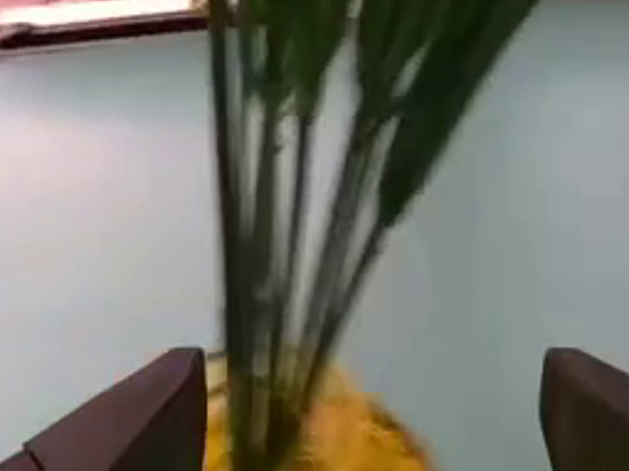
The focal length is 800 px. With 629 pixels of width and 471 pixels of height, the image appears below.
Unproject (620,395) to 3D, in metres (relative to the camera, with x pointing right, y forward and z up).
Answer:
(0.034, 0.088, -0.018)

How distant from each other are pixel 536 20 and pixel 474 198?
0.222 m

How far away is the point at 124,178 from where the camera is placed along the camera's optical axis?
0.440 m

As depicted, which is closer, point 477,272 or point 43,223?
point 477,272

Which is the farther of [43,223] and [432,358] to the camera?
[43,223]

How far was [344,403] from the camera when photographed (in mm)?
149

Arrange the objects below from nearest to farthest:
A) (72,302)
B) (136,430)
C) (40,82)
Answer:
(136,430)
(72,302)
(40,82)

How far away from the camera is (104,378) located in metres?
0.310

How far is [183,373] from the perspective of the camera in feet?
0.308

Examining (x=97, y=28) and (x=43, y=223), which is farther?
(x=97, y=28)

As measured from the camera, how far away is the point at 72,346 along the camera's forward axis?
1.076ft

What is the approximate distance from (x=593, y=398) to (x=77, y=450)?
56 millimetres

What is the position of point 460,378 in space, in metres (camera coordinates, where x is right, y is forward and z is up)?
(0.052, 0.286, -0.051)

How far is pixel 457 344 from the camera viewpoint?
0.989 feet

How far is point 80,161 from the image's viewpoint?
0.463 metres

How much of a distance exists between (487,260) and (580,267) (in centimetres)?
3.8

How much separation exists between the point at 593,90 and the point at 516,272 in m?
0.173

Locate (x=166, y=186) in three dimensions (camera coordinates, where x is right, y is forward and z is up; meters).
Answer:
(-0.079, 0.427, 0.026)

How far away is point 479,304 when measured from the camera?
0.319 meters

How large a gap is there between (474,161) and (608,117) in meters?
0.080

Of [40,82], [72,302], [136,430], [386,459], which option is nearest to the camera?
[136,430]

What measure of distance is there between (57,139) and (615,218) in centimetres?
32.4

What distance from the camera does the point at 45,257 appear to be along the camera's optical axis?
38.5 centimetres
